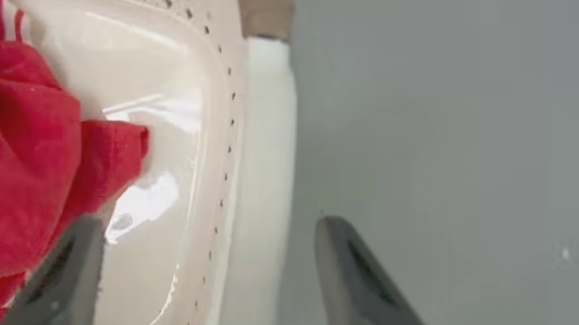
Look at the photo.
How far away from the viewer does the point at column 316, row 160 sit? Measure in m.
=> Approx. 0.262 m.
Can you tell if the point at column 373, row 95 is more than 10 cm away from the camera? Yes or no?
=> Yes.
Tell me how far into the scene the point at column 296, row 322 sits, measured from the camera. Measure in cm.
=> Approx. 25.9 cm.
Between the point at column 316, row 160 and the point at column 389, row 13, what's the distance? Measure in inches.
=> Approx. 2.9 in.
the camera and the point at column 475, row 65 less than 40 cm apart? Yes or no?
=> Yes.
